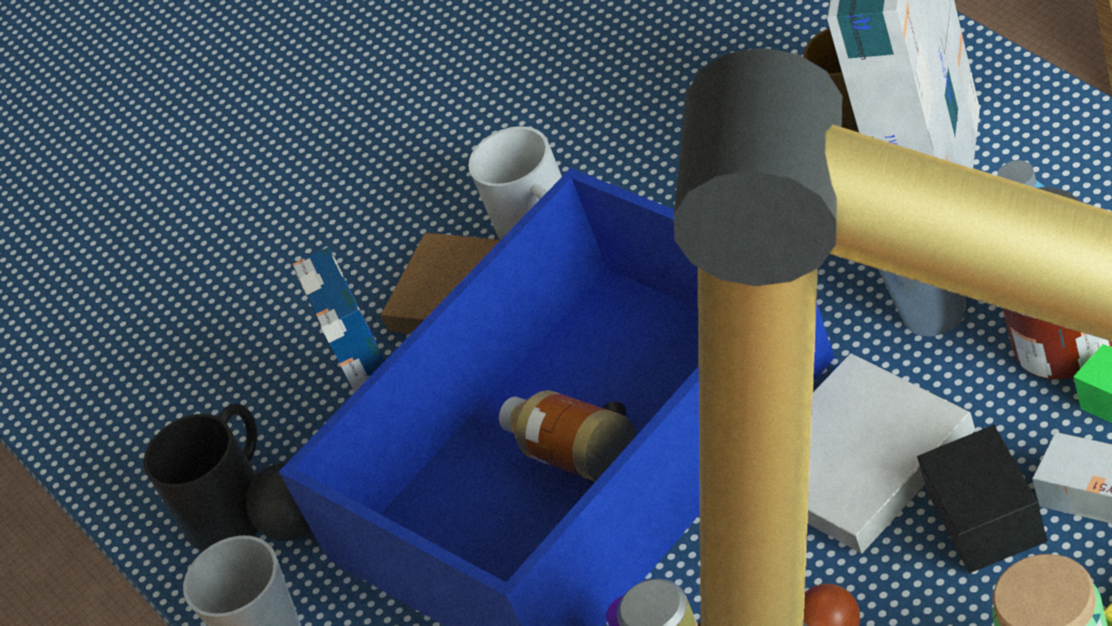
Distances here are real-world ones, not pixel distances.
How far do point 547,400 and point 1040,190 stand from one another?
85.1 cm

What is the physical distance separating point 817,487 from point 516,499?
26.7cm

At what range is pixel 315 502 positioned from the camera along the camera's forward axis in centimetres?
218.5

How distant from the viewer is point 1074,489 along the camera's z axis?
81.07 inches

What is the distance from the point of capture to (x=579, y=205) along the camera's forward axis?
7.713ft

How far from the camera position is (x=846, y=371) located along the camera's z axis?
222.0 cm

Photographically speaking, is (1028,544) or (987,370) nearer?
(1028,544)

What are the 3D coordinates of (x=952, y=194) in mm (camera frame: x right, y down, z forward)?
(207, -62, 1407)

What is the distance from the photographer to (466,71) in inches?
104.73

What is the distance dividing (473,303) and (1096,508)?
0.558 meters

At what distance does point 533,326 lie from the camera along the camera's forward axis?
7.745ft

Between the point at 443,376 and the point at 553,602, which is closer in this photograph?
the point at 553,602

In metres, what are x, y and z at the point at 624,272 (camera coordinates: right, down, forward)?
(0.061, -0.036, 2.394)

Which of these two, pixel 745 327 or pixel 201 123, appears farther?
pixel 201 123

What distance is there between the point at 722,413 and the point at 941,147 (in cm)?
74.6

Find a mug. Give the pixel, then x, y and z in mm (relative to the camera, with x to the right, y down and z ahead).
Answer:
[205,475], at (-294, 136, 2253)

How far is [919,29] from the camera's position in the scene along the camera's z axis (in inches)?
85.58

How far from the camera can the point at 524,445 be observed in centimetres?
222.9
